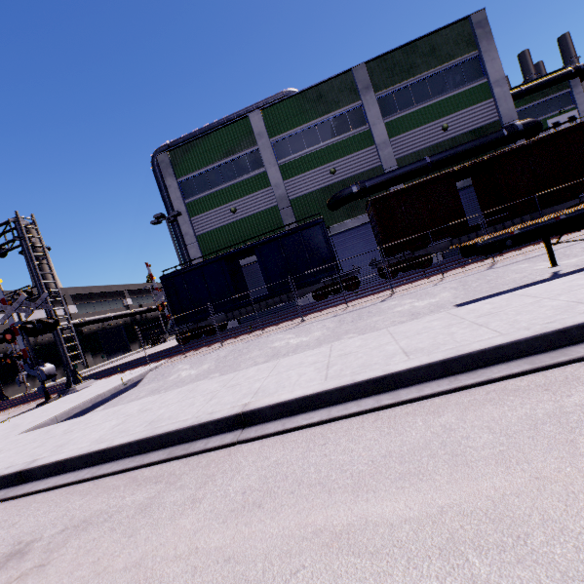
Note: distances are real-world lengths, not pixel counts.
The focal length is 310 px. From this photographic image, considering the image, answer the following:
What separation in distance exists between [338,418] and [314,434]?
365 millimetres

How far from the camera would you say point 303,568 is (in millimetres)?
1973

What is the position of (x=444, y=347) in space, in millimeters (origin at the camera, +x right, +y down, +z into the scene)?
(2161, 791, 4424)

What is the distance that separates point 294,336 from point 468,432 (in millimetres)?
9408

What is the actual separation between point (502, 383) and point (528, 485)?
5.32 feet

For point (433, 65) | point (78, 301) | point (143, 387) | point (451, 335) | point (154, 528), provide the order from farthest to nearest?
point (78, 301) → point (433, 65) → point (143, 387) → point (451, 335) → point (154, 528)

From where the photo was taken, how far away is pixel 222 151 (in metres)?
24.3

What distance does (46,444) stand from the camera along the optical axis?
646 centimetres

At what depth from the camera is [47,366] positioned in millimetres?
14369

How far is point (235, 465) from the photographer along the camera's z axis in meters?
3.57

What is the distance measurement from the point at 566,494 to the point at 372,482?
1260 millimetres

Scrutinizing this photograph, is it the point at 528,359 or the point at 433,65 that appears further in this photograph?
the point at 433,65

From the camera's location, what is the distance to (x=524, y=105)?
115ft

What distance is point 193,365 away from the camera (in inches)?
514

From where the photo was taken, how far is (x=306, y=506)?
253cm

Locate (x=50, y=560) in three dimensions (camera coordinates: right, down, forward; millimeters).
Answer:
(-2304, 2555, 2925)

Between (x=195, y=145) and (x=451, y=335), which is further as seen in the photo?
(x=195, y=145)

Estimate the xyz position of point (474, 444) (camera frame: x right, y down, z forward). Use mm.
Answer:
(1544, 1289, 2623)

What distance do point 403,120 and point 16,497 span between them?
26.0 metres

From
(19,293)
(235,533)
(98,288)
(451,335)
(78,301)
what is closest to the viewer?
(235,533)

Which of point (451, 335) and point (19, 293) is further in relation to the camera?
point (19, 293)

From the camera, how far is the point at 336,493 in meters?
2.56

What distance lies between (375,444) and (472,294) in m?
8.25
